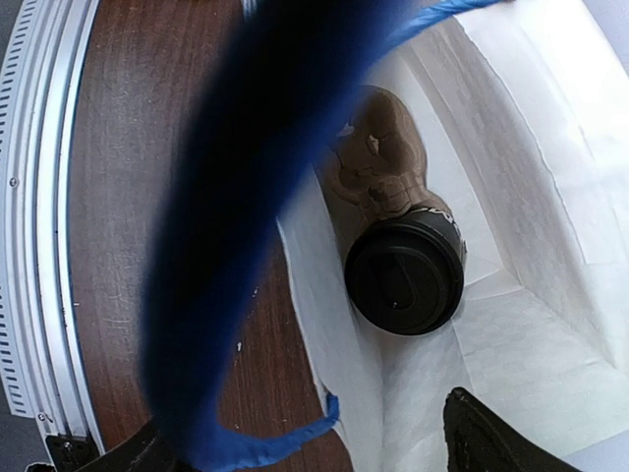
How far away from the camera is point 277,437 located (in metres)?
0.338

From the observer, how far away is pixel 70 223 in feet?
0.923

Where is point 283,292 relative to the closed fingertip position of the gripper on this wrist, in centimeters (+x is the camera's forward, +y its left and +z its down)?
(25.2, 3.9, 0.7)

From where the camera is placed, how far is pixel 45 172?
10.68 inches

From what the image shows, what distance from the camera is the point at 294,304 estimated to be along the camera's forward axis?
34.5 cm

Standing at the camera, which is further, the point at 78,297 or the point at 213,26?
the point at 213,26

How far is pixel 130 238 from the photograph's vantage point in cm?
30.0

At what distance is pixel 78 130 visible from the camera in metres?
0.282

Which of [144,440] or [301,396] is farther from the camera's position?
[301,396]

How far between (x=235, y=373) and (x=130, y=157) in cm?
25.1

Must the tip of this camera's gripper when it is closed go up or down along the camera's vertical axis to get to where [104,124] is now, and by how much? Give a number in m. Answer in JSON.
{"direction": "up", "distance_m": 0.171}

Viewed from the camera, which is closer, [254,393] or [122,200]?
[122,200]

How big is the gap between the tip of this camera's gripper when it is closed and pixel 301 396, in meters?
0.286

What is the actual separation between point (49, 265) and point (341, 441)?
0.395 meters

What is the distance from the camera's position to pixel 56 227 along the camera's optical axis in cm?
27.6

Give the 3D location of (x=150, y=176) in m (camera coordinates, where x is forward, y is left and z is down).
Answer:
(0.306, 0.171, -0.058)

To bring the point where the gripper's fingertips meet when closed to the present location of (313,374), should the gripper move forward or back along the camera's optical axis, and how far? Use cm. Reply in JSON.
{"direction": "forward", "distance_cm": 25.6}

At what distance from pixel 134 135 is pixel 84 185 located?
75 mm

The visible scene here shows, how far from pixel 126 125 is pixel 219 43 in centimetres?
13.8

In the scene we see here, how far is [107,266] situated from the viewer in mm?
293

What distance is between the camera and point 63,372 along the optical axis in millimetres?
273

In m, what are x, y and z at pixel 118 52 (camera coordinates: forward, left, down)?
(0.291, 0.228, -0.205)

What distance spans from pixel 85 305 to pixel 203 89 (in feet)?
0.859

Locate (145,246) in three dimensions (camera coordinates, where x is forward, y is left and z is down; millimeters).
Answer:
(305, 174, 13)

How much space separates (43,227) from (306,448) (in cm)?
39.3
